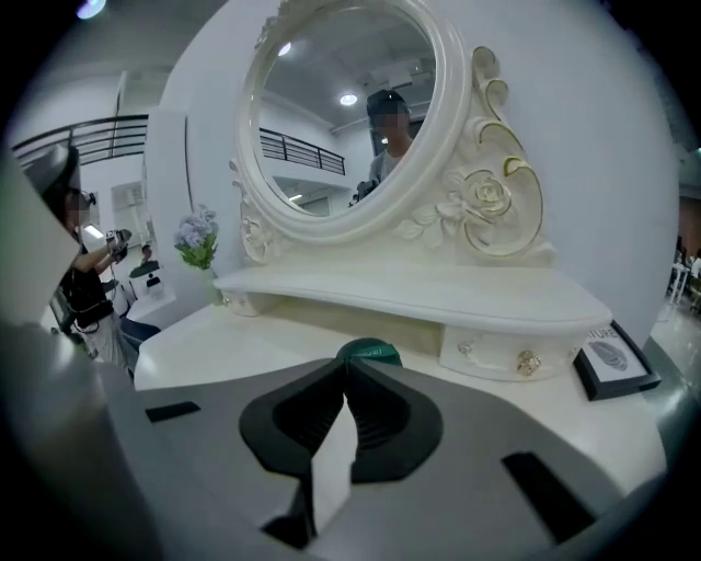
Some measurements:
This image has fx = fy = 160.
From the lens, the small knobbed drawer seen at column 500, row 355 is about 122 millimetres away.
Going straight from point column 385, row 386 to the small knobbed drawer seen at column 500, row 355 covers 143 millimetres.
Comparing point column 251, row 286 and point column 498, row 319, the more distant object is point column 251, row 286.
